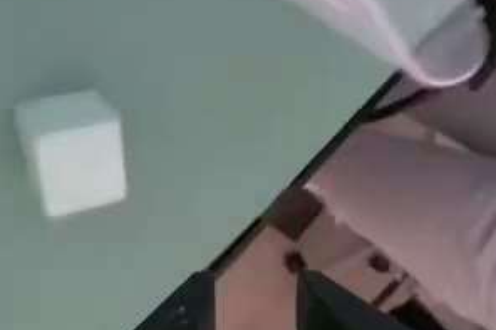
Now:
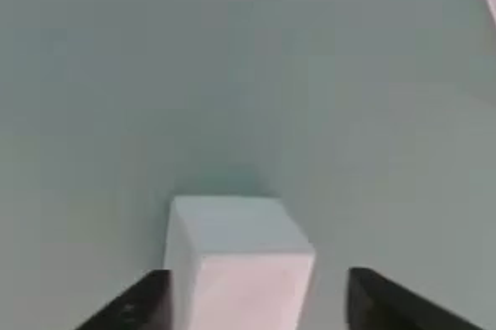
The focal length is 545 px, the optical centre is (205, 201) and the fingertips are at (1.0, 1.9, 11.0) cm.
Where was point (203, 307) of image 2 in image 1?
[50, 174]
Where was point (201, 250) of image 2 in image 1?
[37, 133]
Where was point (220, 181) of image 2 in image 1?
[49, 82]
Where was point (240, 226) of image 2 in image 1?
[65, 109]
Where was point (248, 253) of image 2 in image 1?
[70, 125]
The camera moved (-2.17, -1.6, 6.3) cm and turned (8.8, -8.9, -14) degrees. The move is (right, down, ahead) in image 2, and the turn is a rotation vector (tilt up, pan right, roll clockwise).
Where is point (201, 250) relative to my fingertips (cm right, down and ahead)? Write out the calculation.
Same point in image 1: (37, 133)
Lens distortion: small
Without the rotation = (37, 133) rotated by (-8.8, 8.9, 14) degrees = (137, 190)
Parallax in x = 137 - 201 = -64 px
Pixels from centre = 137 - 205 = -68 px
Depth = (focal length · move right - pixels from centre · move ahead) / parallax = (545 · (-2.17) - (-68) · 6.3) / (-64) = (-1182.65 - (-428.4)) / (-64) = -754.25 / (-64) = 11.8 cm
Right of the camera = (x - centre x) · depth / focal length = (201 - 205) · 11.8 / 545 = -0.1 cm
Down from the camera = (y - centre y) · depth / focal length = (250 - 201) · 11.8 / 545 = 1.1 cm
From the fingertips = (right, down, depth) - fingertips = (-0.1, 1.1, 11.8) - (1.0, 1.9, 11.0) = (-1.1, -0.8, 0.8) cm
Between the fingers? maybe
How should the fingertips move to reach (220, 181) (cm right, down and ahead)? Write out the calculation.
Same point in image 1: (49, 82)
Lens distortion: small
Without the rotation = (49, 82) rotated by (-8.8, 8.9, 14) degrees = (161, 147)
Parallax in x = 161 - 220 = -59 px
Pixels from centre = 161 - 205 = -44 px
Depth = (focal length · move right - pixels from centre · move ahead) / parallax = (545 · (-2.17) - (-44) · 6.3) / (-59) = (-1182.65 - (-277.2)) / (-59) = -905.45 / (-59) = 15.3 cm
Right of the camera = (x - centre x) · depth / focal length = (220 - 205) · 15.3 / 545 = 0.4 cm
Down from the camera = (y - centre y) · depth / focal length = (181 - 201) · 15.3 / 545 = -0.6 cm
From the fingertips = (right, down, depth) - fingertips = (0.4, -0.6, 15.3) - (1.0, 1.9, 11.0) = (-0.6, -2.5, 4.3) cm
Between the fingers? no
